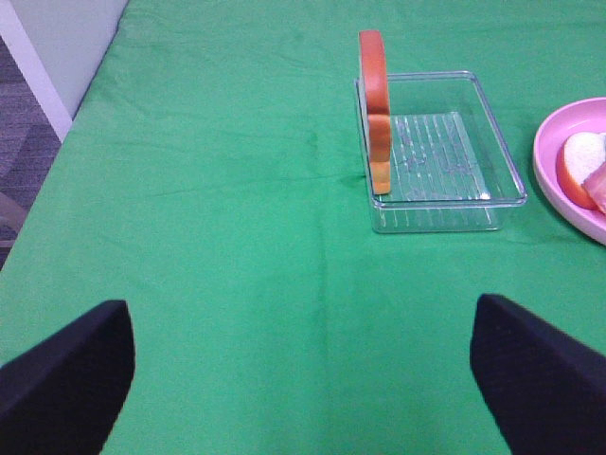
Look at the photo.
Wrist image vertical direction from the tool axis for the slice at pixel (373, 66) ... up
end effector approach distance the slice at pixel (373, 66) ... 312 millimetres
the slice at pixel (373, 66) left-right relation to gripper ... right
